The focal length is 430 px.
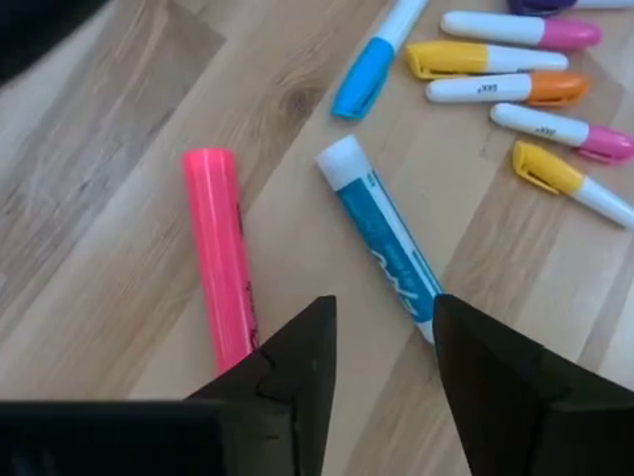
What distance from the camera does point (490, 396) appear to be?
73mm

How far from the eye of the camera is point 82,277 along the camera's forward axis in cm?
15.8

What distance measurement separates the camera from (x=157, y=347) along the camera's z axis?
0.535 feet

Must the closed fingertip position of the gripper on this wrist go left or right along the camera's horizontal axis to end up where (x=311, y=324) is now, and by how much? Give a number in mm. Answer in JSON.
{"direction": "left", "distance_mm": 20}

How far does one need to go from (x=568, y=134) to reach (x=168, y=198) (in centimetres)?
18.5

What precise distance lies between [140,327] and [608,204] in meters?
0.22

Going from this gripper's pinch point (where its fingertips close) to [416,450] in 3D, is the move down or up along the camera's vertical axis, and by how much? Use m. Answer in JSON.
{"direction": "down", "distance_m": 0.074}

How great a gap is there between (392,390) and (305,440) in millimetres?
126

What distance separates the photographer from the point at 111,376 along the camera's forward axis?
15.9 cm

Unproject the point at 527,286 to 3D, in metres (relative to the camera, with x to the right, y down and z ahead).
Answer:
(0.103, 0.024, 0.201)

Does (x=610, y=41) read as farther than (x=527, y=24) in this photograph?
Yes

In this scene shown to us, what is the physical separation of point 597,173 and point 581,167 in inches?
0.45

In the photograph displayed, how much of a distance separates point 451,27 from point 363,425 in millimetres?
181

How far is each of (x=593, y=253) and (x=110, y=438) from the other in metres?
0.24

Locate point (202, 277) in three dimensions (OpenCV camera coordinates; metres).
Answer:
(-0.041, 0.014, 0.157)

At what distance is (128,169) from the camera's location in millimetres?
163

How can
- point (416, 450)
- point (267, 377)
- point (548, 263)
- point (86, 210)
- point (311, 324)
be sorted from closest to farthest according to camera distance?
point (267, 377), point (311, 324), point (86, 210), point (416, 450), point (548, 263)

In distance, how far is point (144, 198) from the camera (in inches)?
6.46

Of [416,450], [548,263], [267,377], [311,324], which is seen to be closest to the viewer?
[267,377]

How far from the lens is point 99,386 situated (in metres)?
0.16

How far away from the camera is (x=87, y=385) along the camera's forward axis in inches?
6.19

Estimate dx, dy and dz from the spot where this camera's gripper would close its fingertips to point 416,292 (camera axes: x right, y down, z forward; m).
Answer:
(0.022, 0.002, 0.064)

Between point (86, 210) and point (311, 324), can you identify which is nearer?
point (311, 324)

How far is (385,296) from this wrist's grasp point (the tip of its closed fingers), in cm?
7.7

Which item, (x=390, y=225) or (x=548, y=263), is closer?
(x=390, y=225)

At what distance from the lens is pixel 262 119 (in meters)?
0.17

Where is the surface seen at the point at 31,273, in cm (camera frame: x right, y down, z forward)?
(-9.9, 1.2, 15.5)
